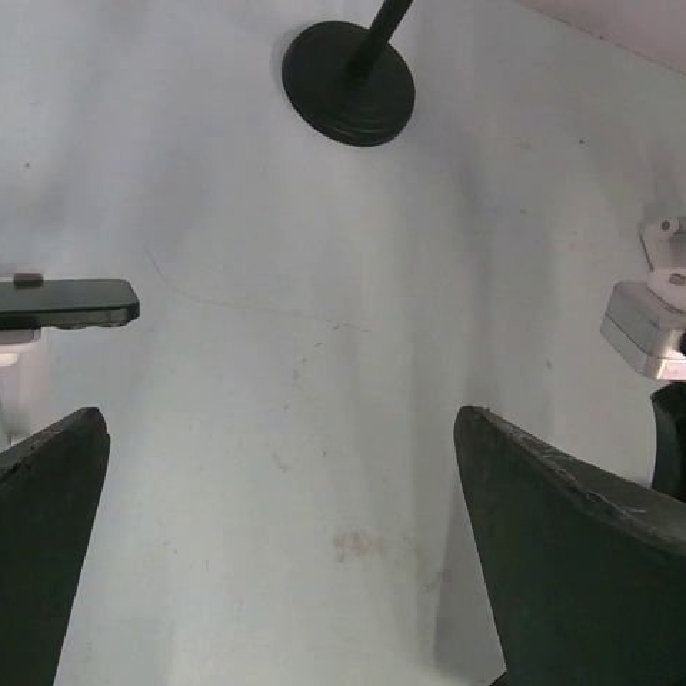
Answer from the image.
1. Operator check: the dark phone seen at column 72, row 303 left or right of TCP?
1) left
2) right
1)
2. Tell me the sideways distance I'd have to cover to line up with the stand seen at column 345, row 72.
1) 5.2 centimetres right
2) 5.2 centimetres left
1)
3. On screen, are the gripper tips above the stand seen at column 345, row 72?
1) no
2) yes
1)
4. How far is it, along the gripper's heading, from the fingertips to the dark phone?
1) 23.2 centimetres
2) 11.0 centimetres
2)
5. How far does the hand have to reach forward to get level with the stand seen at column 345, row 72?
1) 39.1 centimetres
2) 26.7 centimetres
1)
